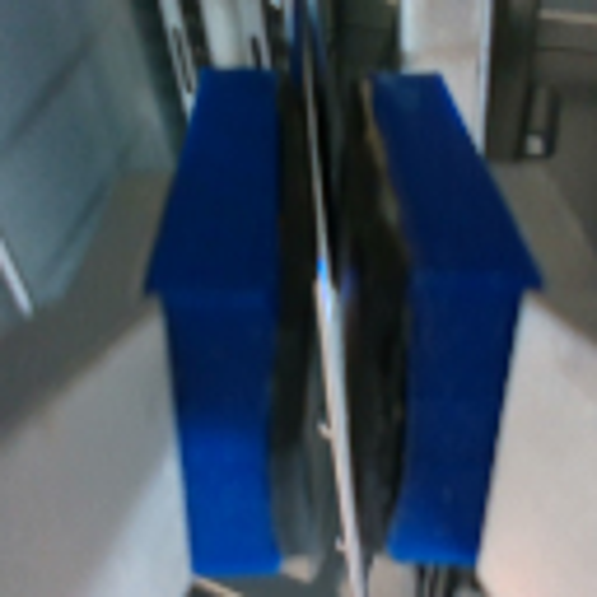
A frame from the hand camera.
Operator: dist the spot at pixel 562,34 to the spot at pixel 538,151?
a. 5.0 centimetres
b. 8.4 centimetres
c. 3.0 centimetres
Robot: a.
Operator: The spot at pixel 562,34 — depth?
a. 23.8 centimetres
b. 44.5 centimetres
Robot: a.
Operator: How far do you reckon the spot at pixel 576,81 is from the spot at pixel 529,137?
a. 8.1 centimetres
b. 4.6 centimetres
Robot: b.
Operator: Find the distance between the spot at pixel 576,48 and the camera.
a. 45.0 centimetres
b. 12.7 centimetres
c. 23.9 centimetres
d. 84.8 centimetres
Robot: c.
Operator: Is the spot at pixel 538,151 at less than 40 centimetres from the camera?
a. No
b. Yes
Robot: b.
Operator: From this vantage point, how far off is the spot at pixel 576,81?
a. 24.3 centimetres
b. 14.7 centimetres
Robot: a.
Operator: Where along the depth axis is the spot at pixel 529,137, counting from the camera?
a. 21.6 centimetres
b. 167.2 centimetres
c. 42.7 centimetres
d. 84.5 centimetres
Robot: a.
